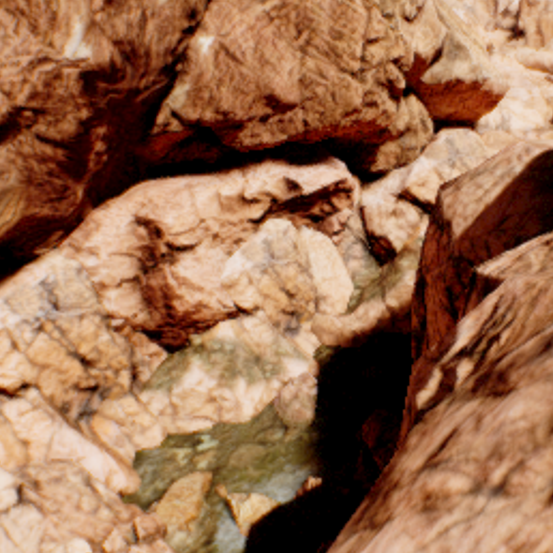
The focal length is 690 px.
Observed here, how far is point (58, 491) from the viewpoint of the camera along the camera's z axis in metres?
30.5

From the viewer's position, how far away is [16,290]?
34.2 meters

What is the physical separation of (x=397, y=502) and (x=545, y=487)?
1740 millimetres

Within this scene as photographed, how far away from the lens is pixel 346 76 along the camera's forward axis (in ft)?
121

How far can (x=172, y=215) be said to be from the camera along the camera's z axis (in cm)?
3650

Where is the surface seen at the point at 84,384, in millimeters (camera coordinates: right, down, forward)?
(-8841, 5112, 35715)

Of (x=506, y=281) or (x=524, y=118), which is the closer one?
(x=506, y=281)

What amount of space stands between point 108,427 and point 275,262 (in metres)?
11.8

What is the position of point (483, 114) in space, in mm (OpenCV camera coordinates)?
(14857, -11585, 46536)

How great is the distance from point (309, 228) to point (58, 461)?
19224 millimetres

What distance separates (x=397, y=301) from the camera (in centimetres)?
4014

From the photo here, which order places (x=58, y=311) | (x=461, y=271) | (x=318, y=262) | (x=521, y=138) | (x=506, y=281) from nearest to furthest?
(x=506, y=281) < (x=461, y=271) < (x=58, y=311) < (x=318, y=262) < (x=521, y=138)

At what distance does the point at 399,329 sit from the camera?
39552 mm

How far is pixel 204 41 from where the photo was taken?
3587cm

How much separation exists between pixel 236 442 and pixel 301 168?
1621 cm

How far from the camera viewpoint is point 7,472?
29.0 metres

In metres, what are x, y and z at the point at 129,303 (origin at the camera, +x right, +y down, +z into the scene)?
(-7.07, 1.25, 36.93)

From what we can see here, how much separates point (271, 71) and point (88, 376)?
1779 centimetres

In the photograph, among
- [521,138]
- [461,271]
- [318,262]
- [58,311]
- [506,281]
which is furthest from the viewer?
[521,138]

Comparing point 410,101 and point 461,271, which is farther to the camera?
point 410,101

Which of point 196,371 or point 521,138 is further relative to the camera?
point 521,138

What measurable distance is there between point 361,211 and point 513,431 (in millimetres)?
38724

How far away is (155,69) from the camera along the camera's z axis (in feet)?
112
